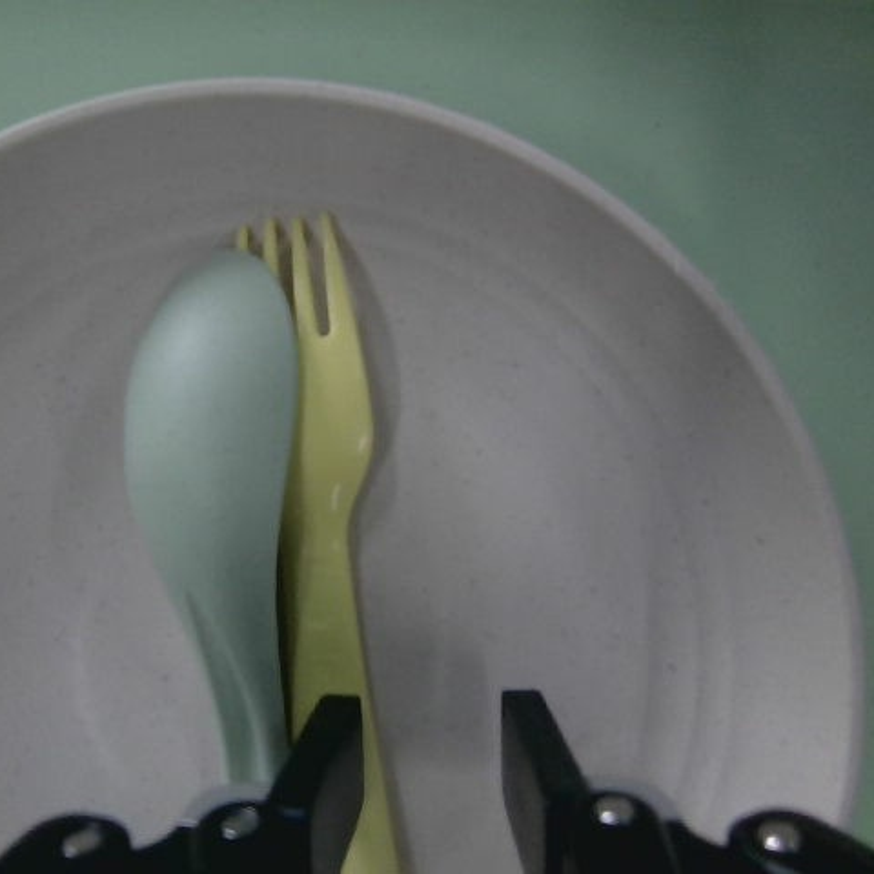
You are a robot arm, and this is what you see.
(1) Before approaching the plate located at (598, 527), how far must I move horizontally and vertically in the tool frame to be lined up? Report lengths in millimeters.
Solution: 34 mm to the right; 40 mm up
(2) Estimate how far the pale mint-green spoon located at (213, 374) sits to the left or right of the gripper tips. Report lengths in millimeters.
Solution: 38 mm to the left
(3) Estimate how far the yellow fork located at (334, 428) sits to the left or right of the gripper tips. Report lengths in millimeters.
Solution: 17 mm to the left
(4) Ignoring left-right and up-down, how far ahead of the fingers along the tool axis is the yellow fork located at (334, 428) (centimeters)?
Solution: about 0.5 cm
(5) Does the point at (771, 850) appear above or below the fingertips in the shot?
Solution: below
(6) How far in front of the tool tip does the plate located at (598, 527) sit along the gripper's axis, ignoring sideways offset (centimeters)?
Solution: about 0.9 cm
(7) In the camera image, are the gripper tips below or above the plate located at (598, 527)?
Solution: below
